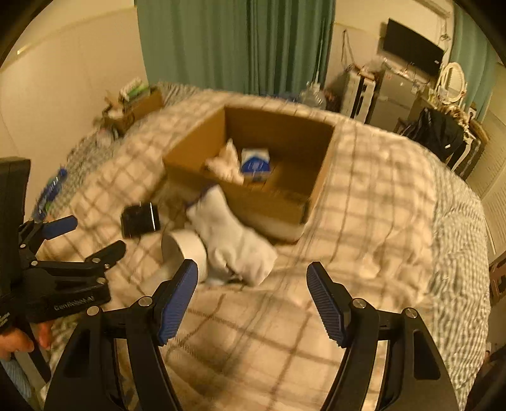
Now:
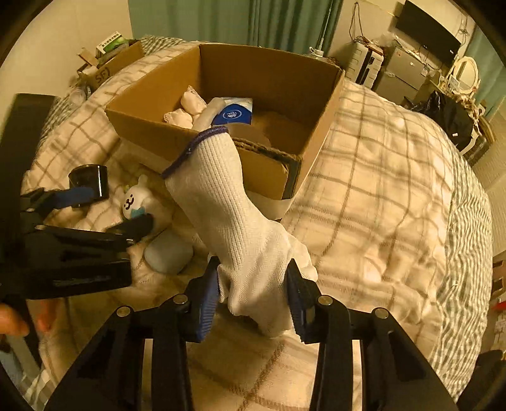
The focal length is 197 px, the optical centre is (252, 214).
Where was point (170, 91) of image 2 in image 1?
[206, 144]
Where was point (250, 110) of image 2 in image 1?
[268, 159]
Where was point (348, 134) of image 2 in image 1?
[343, 171]
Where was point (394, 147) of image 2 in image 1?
[381, 176]
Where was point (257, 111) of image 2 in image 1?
[273, 160]
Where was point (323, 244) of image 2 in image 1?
[329, 256]
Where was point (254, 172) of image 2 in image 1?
[282, 209]
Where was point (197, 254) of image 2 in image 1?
hidden
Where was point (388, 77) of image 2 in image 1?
[381, 101]
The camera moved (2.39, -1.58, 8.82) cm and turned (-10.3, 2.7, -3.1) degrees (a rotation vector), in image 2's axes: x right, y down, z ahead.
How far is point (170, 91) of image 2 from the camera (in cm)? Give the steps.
Match in image 1: (206, 144)
Lens distortion: too large to triangulate
Depth ≈ 22.9 cm
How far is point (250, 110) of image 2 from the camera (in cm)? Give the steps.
Match in image 1: (268, 159)
Lens distortion: too large to triangulate
Depth ≈ 25.9 cm
